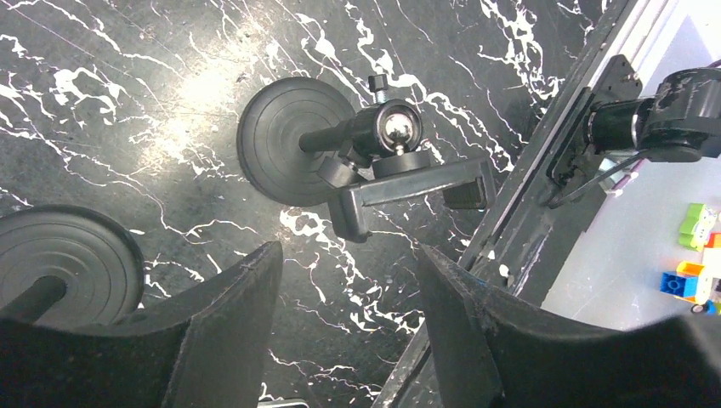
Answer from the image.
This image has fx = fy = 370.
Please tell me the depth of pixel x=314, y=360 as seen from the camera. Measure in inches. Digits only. 14.3
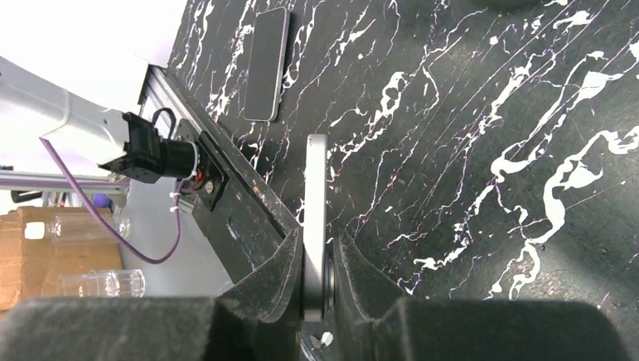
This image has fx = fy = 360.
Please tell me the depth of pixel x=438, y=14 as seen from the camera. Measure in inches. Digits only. 12.6
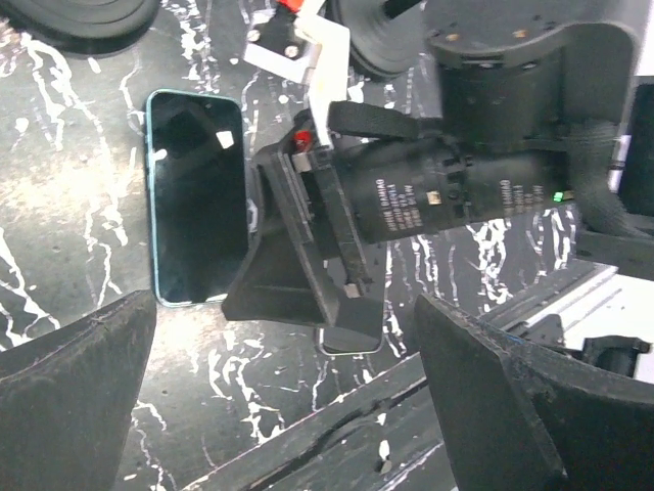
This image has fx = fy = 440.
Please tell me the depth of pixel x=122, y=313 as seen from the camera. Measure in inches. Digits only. 4.6
